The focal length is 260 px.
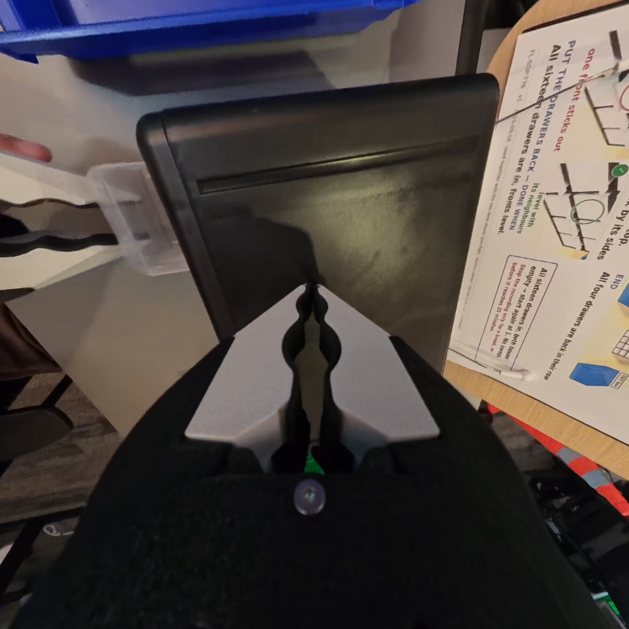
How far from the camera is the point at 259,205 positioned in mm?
126

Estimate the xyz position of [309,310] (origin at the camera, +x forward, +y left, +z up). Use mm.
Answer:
(130, 2, 2)

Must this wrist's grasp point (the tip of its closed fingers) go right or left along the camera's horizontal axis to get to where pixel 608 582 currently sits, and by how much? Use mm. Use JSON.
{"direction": "right", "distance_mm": 1898}

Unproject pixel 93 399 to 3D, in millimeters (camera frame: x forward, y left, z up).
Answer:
(440, 368, -142)

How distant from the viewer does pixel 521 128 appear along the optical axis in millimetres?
189

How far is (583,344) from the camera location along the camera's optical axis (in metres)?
0.217

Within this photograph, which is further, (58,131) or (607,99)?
(58,131)

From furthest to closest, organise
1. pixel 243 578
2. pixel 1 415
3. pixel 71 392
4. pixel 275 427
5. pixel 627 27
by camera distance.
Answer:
pixel 71 392, pixel 1 415, pixel 627 27, pixel 275 427, pixel 243 578

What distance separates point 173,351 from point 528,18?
19.73 inches

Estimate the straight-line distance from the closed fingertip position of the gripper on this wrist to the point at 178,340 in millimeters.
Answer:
333

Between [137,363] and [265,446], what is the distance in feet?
1.445

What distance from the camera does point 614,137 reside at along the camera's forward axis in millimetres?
162

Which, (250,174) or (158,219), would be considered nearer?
(250,174)

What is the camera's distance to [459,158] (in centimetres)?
13.1

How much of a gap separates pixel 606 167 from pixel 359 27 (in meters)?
0.232

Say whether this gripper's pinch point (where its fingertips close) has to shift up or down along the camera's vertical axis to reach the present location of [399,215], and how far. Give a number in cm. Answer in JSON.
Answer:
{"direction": "up", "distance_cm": 3.7}

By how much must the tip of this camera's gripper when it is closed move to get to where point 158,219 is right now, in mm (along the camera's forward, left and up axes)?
(3, 91, 40)

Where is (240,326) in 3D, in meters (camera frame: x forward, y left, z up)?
(0.157, 0.044, -0.007)

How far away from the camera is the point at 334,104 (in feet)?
0.365

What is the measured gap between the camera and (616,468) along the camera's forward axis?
0.237m

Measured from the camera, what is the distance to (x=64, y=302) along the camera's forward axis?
34.8 centimetres

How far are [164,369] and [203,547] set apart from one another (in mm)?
454

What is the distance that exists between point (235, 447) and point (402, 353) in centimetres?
5.7

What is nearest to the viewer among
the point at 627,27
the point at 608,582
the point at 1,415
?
the point at 627,27

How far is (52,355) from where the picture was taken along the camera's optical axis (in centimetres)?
38.6

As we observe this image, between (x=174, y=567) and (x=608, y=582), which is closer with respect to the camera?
(x=174, y=567)

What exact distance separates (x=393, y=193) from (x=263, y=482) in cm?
13.4
